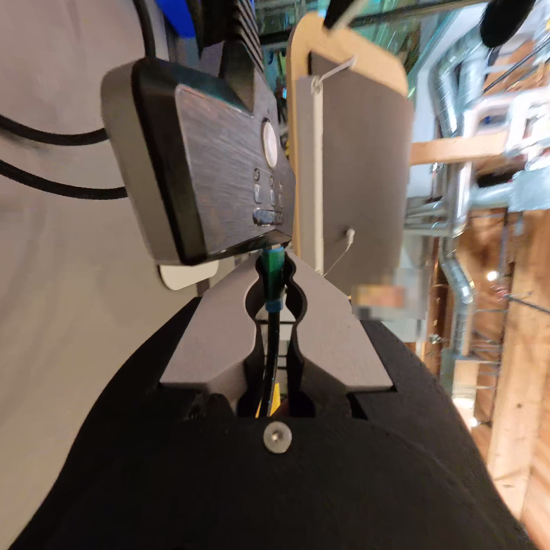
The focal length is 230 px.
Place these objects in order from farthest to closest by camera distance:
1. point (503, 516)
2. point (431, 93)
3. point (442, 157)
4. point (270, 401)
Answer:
point (431, 93)
point (442, 157)
point (270, 401)
point (503, 516)

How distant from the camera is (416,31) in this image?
337.6 centimetres

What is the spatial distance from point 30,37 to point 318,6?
5.60 m

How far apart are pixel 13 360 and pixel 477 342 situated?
15.789 ft

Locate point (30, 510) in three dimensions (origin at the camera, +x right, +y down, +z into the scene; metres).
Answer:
(-0.145, 0.140, 0.140)

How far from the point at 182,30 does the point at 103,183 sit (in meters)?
0.27

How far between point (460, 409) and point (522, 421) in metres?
0.57

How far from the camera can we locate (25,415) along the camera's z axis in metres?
0.14

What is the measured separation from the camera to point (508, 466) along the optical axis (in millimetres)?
2834

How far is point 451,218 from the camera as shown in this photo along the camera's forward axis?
8.651 ft

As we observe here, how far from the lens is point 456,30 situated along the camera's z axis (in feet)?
8.39

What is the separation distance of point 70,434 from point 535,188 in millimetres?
2793

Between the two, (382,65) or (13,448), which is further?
(382,65)

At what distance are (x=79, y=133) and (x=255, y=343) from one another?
0.21m

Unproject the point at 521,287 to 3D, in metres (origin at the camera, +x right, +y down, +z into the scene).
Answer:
(2.618, 0.137, 2.477)

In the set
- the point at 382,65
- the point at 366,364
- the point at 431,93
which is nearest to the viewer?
the point at 366,364

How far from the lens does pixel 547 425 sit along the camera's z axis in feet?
8.47

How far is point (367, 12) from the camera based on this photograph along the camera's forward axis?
3921 millimetres

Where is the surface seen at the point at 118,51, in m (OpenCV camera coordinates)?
(-0.143, -0.203, 0.216)

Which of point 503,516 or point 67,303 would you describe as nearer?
point 503,516

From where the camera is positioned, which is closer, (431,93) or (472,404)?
(472,404)

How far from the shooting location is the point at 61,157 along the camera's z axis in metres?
0.17

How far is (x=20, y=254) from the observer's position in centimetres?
14.0
